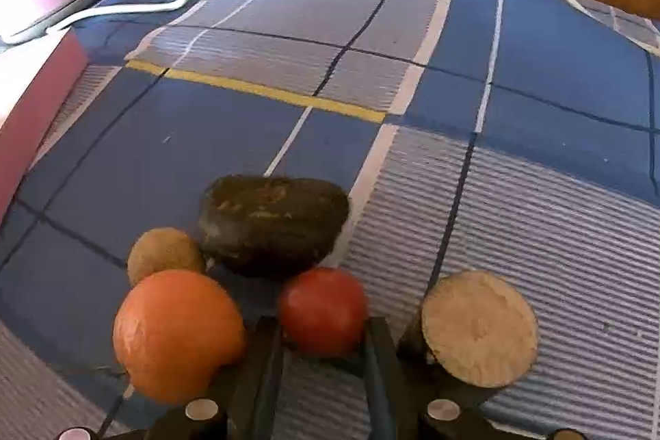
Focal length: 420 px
Question: To slide the checked cloth at (570, 164) to the horizontal centre of the photo, which way should it move, left or right? Answer in JSON.
Answer: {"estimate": "left"}

Question: Is the checked cloth at (570, 164) less or more of a hazard to an arm working on the right side of the view than to one on the left? Answer in JSON.
Answer: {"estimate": "more"}

